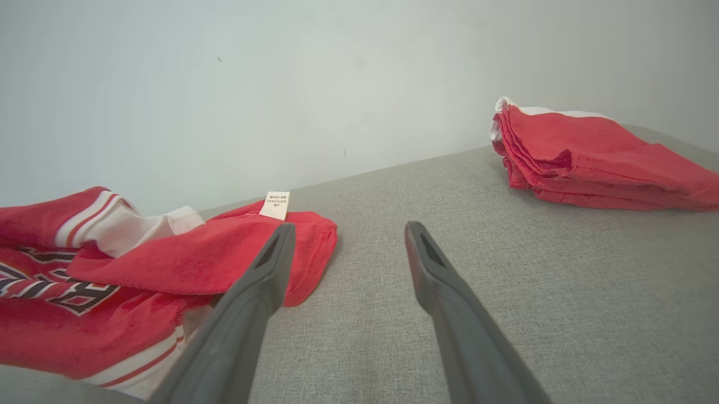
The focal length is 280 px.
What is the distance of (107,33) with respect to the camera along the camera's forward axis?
516mm

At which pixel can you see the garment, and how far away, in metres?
[168, 264], 0.207 metres

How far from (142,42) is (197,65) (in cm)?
11.8

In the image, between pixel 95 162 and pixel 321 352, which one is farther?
pixel 95 162

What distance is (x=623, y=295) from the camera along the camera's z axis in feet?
0.574

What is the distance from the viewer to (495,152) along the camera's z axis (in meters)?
0.397

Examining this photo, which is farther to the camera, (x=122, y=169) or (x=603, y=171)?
(x=122, y=169)

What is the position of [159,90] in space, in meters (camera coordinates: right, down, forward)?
(-0.432, -0.285, 0.566)

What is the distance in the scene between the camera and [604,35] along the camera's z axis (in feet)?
1.508

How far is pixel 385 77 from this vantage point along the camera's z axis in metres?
0.528

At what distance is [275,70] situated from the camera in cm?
53.5

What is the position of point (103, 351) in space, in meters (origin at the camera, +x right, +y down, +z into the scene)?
(-0.173, 0.086, 0.174)

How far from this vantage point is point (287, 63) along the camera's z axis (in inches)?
20.75

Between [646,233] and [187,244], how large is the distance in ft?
1.208

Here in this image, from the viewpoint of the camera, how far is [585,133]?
11.50 inches

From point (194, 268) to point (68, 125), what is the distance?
2.443 ft

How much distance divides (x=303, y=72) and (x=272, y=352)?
0.513 m

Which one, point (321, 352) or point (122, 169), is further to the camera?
point (122, 169)
